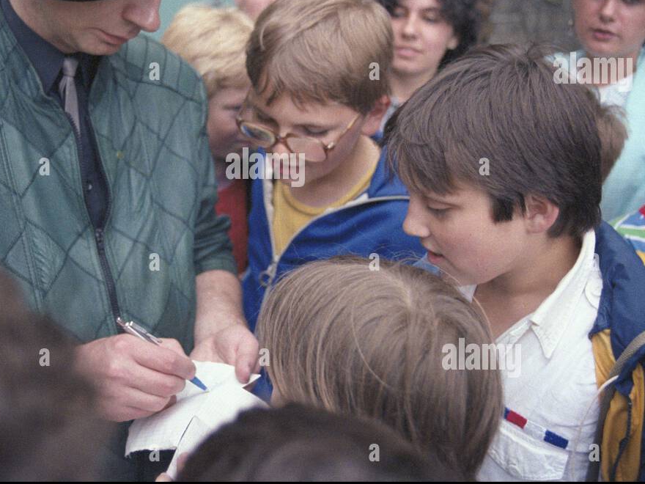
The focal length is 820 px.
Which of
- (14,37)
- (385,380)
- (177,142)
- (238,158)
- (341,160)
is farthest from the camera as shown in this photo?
(238,158)

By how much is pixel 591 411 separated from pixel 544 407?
0.08 m

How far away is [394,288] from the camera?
1399 millimetres

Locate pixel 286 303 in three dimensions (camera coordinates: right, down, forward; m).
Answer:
(-0.06, 0.11, 1.44)

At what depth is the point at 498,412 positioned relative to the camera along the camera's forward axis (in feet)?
4.39

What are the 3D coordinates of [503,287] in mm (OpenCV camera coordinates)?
(391, 97, 1812)

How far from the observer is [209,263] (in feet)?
6.58

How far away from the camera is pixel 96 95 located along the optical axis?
1696 millimetres

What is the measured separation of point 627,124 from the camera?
8.37 feet

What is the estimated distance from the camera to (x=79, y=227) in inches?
62.1

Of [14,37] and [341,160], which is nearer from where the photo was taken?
[14,37]

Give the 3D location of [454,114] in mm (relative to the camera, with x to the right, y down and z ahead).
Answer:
(273, -265, 1712)

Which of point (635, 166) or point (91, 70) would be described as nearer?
point (91, 70)

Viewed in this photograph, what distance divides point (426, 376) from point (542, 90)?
0.73 metres

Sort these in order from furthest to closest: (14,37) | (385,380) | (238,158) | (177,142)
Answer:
(238,158) > (177,142) > (14,37) > (385,380)

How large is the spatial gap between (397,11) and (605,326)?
6.63 feet

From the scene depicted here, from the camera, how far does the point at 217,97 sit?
269 centimetres

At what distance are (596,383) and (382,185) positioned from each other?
77cm

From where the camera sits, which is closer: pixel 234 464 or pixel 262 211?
pixel 234 464

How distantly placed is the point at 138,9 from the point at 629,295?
110 centimetres

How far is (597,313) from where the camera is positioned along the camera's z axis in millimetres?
1636

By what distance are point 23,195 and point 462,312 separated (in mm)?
831

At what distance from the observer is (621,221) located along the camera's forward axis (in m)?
2.25
